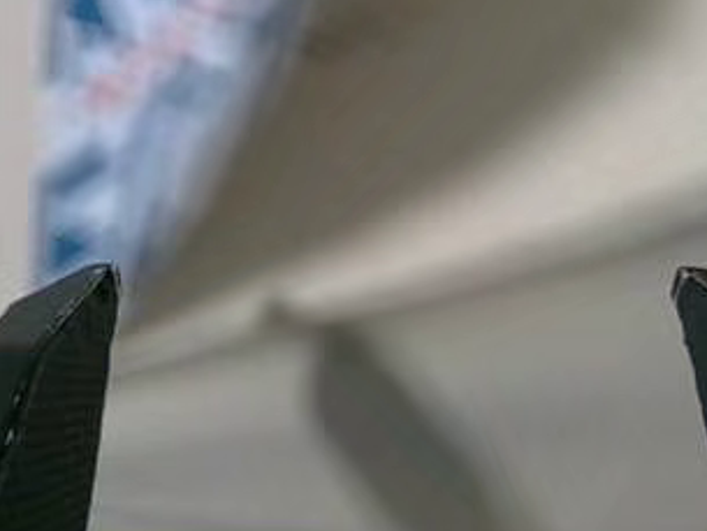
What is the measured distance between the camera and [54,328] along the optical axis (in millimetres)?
89

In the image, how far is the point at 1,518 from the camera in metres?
0.074

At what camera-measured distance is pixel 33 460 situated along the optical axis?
0.265ft

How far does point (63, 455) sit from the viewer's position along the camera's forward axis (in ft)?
0.289

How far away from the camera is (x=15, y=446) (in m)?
0.077

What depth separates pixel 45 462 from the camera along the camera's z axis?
8.3 cm
